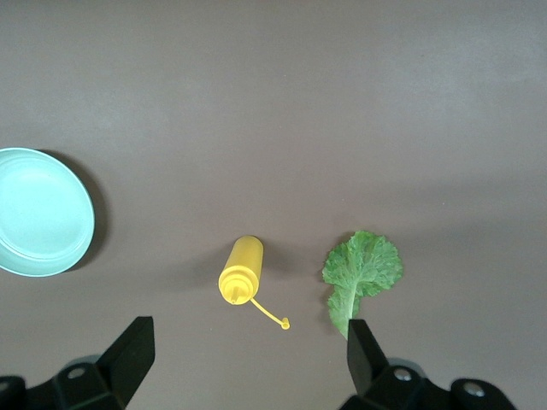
Is my end effector aligned on the yellow bottle inside 1in?
a. Yes b. No
Answer:
b. No
Along the direction of approach, how far does the yellow bottle lie ahead of the tips?
a. 12.0in b. 8.3in
Answer:
b. 8.3in
Would the gripper still be short of the leaf after advancing 7in in the direction it points?
a. Yes b. No
Answer:
a. Yes
Operator check: the leaf left or right of TCP?
a. left b. right
Answer:
b. right
